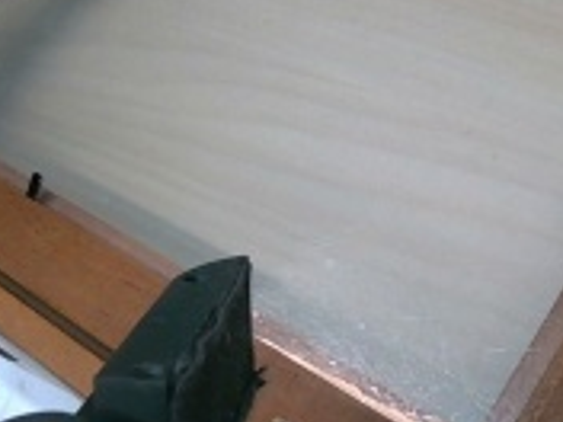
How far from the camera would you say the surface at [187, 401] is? 7.1 centimetres
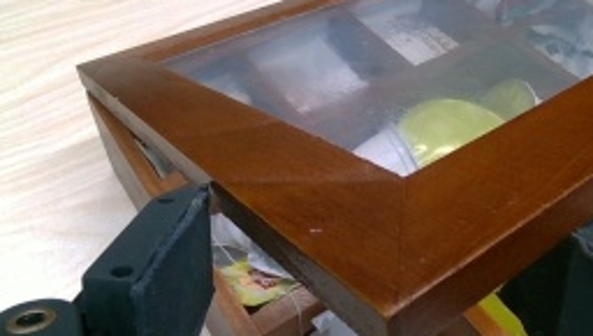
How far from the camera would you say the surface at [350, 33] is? 22.2 centimetres
